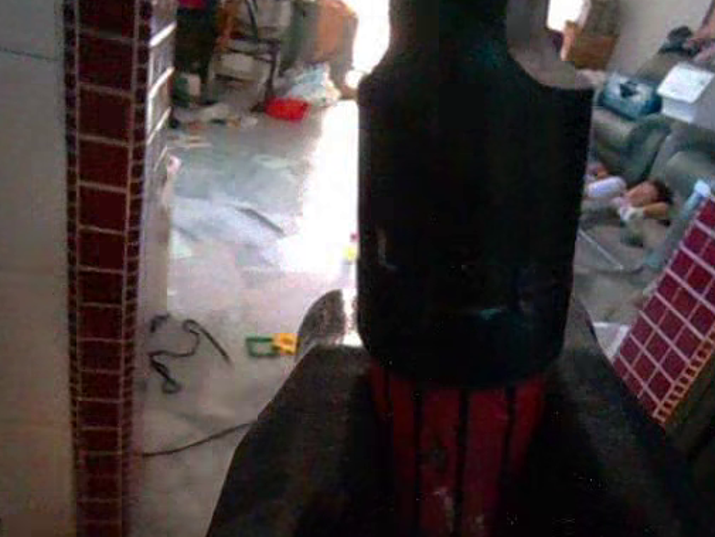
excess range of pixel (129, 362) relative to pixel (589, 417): 65.7 cm.
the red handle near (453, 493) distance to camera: 6.6 cm.
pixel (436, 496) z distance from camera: 6.7 cm.
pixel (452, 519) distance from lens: 6.9 cm.
